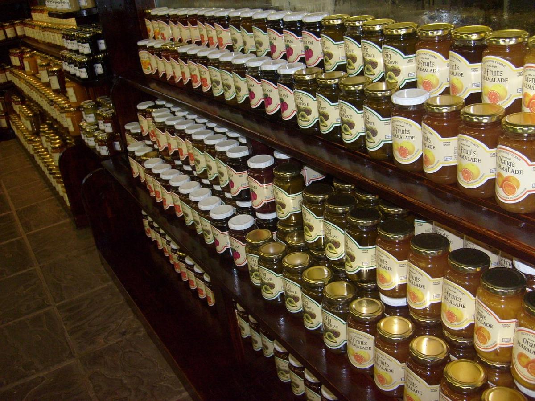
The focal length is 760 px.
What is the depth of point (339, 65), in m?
1.451
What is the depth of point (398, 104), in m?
1.225
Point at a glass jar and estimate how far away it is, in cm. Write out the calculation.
Location: (478, 149)
Opposite edges: (474, 196), (483, 103)
Size in pixels = sqrt((483 - 474)**2 + (196 - 103)**2) = 93 px
Real size ~ 13.8 cm
Distance from the camera = focal length * real size / size in pixels = 760 * 13.8 / 93 = 112.8 cm
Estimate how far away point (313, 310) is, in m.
1.554
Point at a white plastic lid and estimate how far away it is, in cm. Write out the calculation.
Location: (410, 96)
Opposite edges: (392, 98), (428, 95)
Size in pixels = sqrt((428 - 392)**2 + (98 - 95)**2) = 36 px
Real size ~ 5.8 cm
Distance from the camera = focal length * real size / size in pixels = 760 * 5.8 / 36 = 122.4 cm
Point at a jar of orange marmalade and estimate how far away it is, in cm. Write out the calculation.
Location: (497, 313)
Opposite edges: (490, 361), (504, 267)
Size in pixels = sqrt((504 - 490)**2 + (361 - 267)**2) = 95 px
Real size ~ 14.4 cm
Distance from the camera = focal length * real size / size in pixels = 760 * 14.4 / 95 = 115.2 cm
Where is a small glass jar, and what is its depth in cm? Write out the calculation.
Location: (441, 137)
Opposite edges: (438, 182), (443, 94)
Size in pixels = sqrt((443 - 438)**2 + (182 - 94)**2) = 88 px
Real size ~ 13.6 cm
Distance from the camera = focal length * real size / size in pixels = 760 * 13.6 / 88 = 117.5 cm
